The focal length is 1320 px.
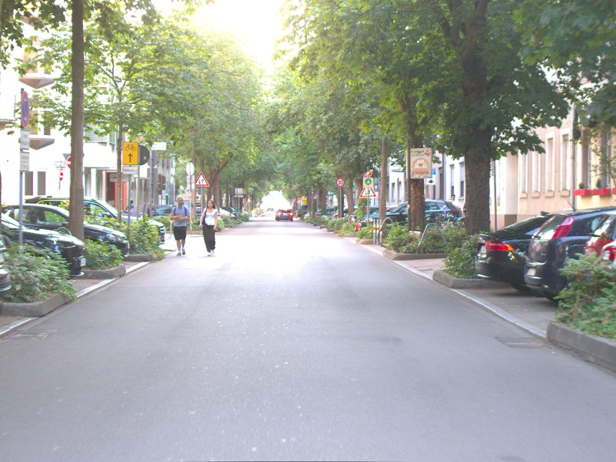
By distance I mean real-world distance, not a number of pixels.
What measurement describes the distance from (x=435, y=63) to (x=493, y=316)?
288 inches

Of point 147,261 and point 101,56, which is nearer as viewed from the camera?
point 101,56

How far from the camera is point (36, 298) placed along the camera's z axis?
19.6 meters

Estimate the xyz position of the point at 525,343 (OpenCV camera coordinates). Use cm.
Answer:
(266, 137, 1617)

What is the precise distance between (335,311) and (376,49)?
20.1 ft

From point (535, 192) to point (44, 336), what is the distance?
36.9 meters

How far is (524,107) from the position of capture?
74.6 feet

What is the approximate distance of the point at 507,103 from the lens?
2272 centimetres

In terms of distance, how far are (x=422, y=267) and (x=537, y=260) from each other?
13.5 metres

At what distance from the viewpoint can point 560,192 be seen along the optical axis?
46.7 metres

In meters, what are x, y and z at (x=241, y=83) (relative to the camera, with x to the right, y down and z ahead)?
(-3.38, -7.40, 66.44)

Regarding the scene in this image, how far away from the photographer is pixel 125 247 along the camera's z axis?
107ft

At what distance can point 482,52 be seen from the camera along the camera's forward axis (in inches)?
945

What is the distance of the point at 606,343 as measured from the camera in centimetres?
1365

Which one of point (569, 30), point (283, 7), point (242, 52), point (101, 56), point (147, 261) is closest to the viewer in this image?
point (569, 30)

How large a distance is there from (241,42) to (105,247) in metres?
40.3

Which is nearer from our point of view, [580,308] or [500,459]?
[500,459]

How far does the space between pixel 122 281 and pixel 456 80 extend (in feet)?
27.0

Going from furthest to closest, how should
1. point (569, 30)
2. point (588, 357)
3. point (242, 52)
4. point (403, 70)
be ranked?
point (242, 52) → point (403, 70) → point (569, 30) → point (588, 357)

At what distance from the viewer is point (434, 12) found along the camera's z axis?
25.9 metres

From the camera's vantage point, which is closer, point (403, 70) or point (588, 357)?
point (588, 357)

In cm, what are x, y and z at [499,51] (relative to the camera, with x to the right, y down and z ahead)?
(334, -312, 2316)

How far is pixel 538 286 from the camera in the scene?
1979 centimetres
